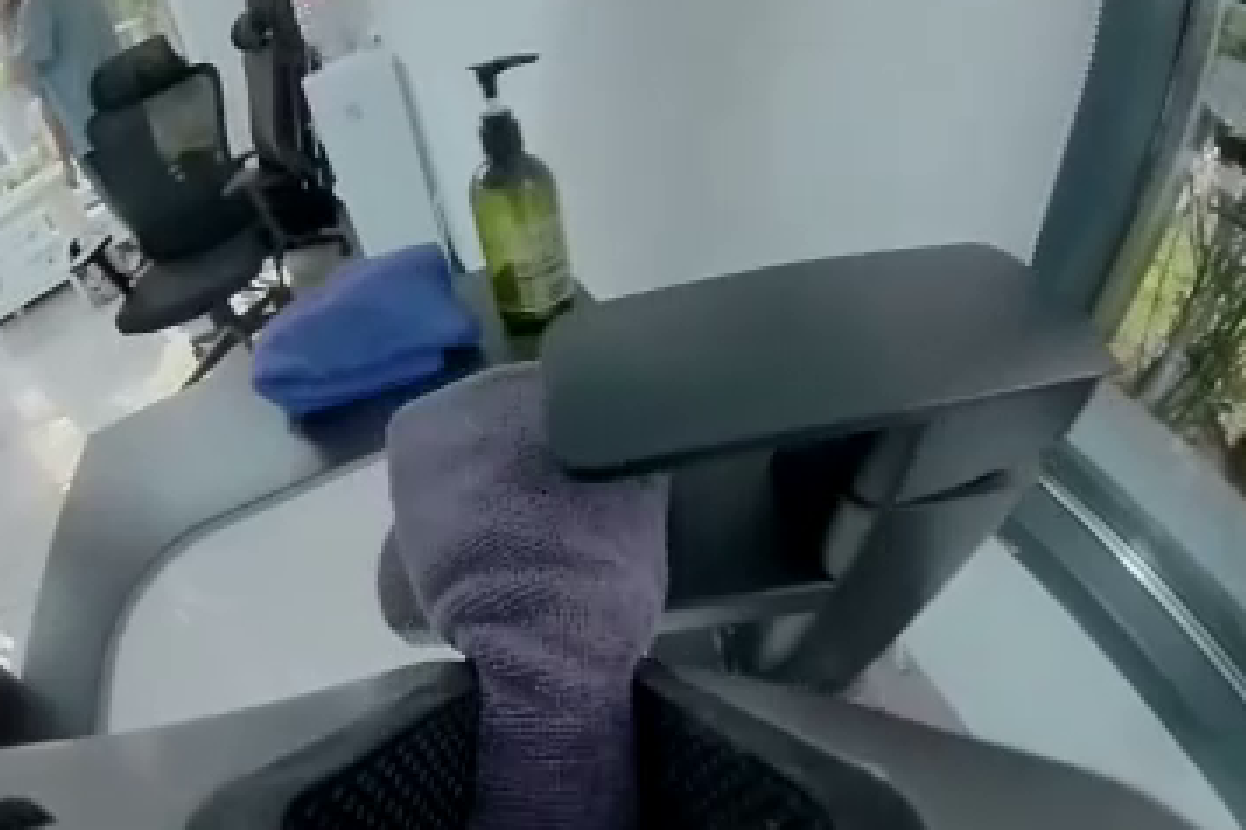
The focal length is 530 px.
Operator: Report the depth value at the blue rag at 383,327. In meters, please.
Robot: Roughly 0.356 m
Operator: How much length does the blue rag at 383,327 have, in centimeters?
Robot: Roughly 15.5 cm
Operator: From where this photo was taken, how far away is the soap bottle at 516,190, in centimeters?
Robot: Roughly 32.5 cm
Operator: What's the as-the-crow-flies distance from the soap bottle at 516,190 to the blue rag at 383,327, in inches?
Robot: Roughly 5.1 in
